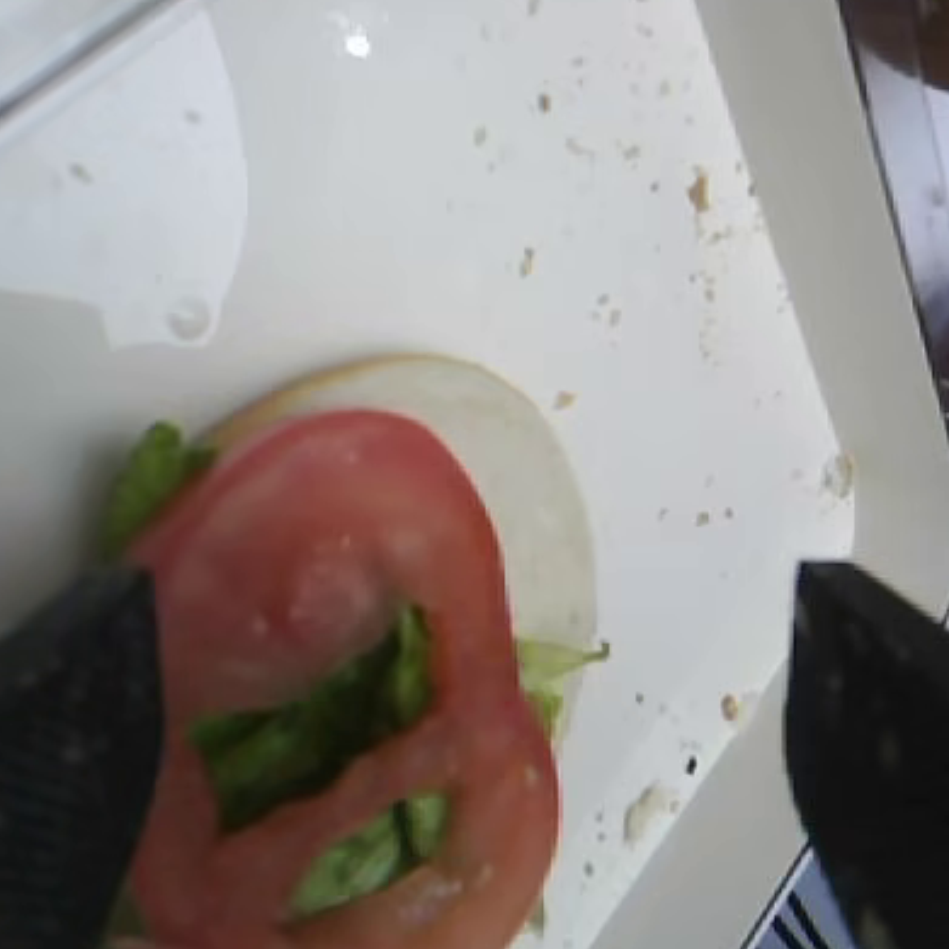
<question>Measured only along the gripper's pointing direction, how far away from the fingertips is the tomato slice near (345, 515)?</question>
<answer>Close to 1.4 inches.</answer>
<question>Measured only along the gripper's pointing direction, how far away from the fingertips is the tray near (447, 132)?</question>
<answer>Close to 3.4 inches.</answer>
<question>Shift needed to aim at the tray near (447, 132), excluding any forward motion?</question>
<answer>Move the gripper 0.1 inches to the left and 1.5 inches up.</answer>
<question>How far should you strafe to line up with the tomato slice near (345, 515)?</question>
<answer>Estimate: 0.7 inches to the left.</answer>
